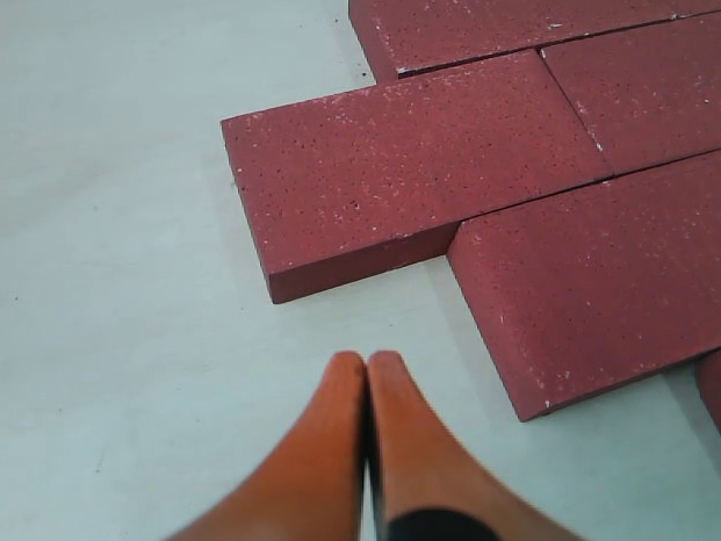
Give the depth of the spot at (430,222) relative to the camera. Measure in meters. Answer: About 0.358 m from the camera.
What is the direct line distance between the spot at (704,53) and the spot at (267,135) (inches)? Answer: I get 13.5 in.
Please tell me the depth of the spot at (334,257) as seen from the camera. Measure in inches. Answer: 13.6 in or so.
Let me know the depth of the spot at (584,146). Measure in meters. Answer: Close to 0.392 m.
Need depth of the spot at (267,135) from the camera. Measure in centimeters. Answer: I'd estimate 37.8 cm.
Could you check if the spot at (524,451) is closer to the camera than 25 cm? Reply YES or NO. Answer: NO
